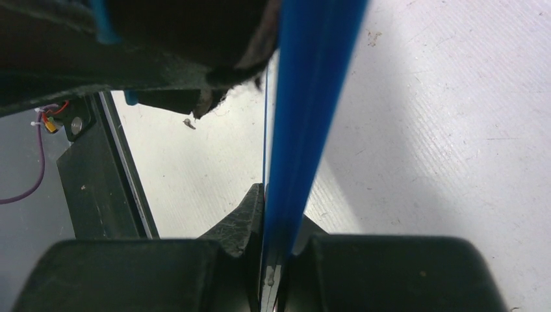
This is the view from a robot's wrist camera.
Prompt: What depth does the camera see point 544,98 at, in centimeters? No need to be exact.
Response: 22 centimeters

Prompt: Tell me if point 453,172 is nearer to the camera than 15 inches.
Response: Yes

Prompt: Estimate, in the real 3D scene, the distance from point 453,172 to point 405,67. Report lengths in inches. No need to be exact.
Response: 4 inches

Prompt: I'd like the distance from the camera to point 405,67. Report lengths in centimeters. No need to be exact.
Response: 26 centimeters

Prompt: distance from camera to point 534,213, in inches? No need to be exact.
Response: 8 inches

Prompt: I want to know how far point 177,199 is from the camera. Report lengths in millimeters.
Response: 371 millimeters

